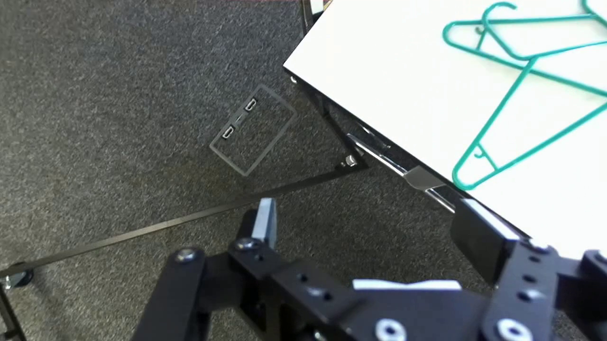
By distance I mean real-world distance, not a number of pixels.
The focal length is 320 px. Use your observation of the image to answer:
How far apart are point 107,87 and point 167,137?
37.4 cm

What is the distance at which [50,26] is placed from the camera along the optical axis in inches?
59.53

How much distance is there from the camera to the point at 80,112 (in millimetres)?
1433

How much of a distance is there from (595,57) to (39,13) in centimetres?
204.9

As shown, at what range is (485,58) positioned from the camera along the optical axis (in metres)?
0.527

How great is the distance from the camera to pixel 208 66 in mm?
1390

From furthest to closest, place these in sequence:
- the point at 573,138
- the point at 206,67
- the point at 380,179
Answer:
the point at 206,67 → the point at 380,179 → the point at 573,138

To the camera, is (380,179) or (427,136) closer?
(427,136)

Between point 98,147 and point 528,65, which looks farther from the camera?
point 98,147

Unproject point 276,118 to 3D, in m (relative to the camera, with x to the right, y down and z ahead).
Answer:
(-0.090, -0.212, 1.324)

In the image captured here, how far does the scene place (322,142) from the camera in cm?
128.9

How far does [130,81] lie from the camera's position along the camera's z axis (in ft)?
4.671

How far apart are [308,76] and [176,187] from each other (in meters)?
0.966

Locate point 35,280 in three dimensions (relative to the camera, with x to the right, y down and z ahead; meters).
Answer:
(-1.094, 0.458, 1.350)

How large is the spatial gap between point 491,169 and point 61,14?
1873 millimetres

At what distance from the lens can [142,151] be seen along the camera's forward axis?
137.4cm

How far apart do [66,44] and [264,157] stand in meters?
1.078

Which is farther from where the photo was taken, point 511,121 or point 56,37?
point 56,37

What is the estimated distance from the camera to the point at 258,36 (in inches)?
54.39

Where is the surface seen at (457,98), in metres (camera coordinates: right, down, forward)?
(0.257, -0.115, 0.523)

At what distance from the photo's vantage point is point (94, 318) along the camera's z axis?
1.301 metres

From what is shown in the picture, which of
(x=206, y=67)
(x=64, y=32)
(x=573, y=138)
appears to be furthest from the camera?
(x=64, y=32)

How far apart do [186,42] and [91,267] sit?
40.44 inches
